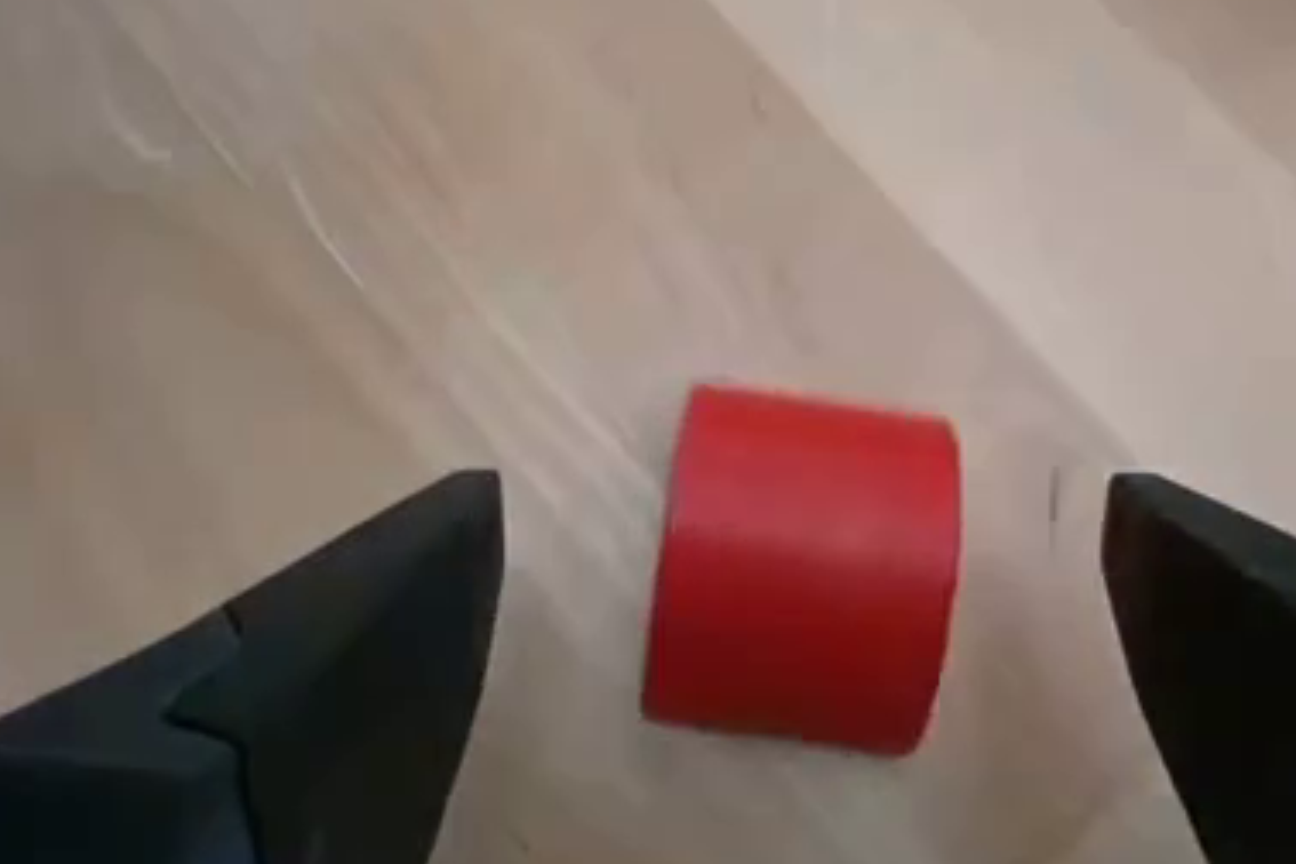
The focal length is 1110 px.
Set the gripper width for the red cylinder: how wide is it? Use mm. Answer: 30
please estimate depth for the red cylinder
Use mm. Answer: 112
